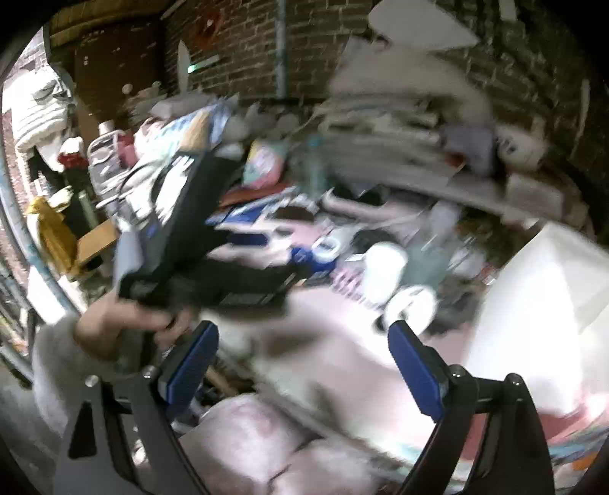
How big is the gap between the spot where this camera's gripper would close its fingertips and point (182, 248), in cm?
8.8

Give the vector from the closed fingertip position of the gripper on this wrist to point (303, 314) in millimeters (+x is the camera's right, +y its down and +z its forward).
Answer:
(-2, 20, 98)

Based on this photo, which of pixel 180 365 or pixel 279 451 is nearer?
pixel 180 365

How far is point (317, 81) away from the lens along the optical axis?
62.0 cm

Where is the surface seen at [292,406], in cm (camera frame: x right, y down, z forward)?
(-1.0, 12.3, 16.5)

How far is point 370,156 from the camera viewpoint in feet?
1.171

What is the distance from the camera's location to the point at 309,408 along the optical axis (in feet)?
0.514

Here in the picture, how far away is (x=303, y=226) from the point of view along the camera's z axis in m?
0.347

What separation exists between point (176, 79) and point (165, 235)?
5.192 feet

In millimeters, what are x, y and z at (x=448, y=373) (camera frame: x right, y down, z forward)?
(54, 43, 68)

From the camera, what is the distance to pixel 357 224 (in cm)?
34.9

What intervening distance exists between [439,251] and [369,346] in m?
0.113

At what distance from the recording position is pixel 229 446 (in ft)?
0.819

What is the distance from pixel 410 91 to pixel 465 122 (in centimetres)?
12.8

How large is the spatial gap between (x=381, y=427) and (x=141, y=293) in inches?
7.78

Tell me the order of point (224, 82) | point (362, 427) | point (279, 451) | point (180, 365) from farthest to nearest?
point (224, 82)
point (279, 451)
point (362, 427)
point (180, 365)

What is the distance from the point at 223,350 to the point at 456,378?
196 millimetres

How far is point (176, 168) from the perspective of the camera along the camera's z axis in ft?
0.494

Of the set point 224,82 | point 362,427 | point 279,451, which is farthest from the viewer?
point 224,82

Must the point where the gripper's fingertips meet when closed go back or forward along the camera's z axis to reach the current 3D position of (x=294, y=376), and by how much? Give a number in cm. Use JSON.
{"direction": "forward", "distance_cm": 4.9}

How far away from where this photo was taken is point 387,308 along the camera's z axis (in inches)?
8.22

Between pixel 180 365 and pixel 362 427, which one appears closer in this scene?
pixel 180 365

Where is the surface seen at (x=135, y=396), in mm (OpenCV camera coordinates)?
(-57, 46, 52)

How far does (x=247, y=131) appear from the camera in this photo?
15.54 inches

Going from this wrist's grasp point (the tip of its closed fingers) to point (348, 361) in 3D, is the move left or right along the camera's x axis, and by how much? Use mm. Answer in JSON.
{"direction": "right", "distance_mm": 38}

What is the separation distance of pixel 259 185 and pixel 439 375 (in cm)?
41.3

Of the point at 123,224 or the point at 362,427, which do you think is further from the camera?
the point at 123,224
